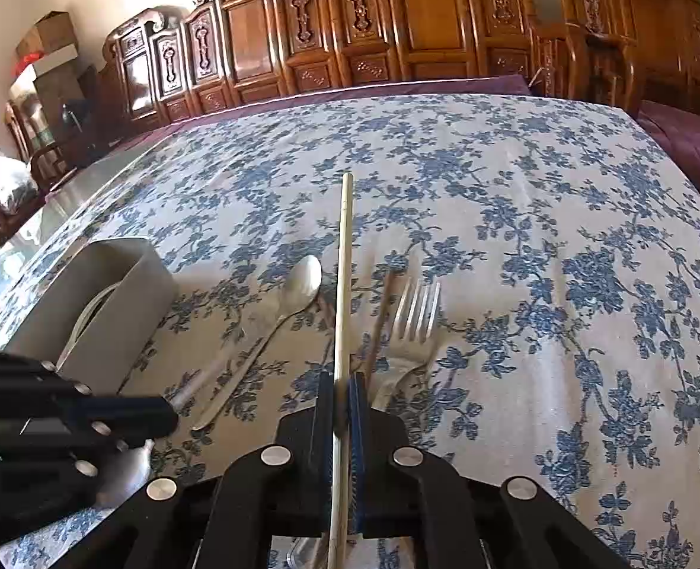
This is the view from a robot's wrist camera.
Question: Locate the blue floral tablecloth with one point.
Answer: 581,311

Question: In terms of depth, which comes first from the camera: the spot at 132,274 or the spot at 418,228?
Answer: spot at 132,274

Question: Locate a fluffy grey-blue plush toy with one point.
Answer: Not found

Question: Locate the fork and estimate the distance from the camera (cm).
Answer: 415,316, 22.7 cm

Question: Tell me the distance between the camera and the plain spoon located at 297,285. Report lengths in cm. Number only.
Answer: 26.8

